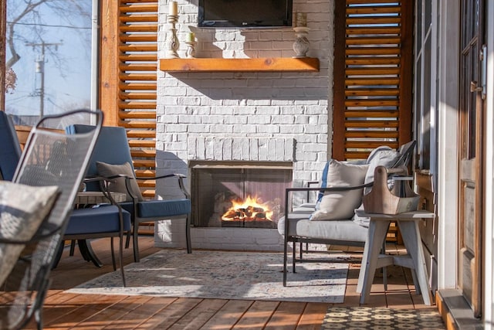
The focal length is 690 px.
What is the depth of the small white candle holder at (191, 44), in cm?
604.3
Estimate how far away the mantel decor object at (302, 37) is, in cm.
581.6
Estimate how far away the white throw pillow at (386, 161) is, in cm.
427.7
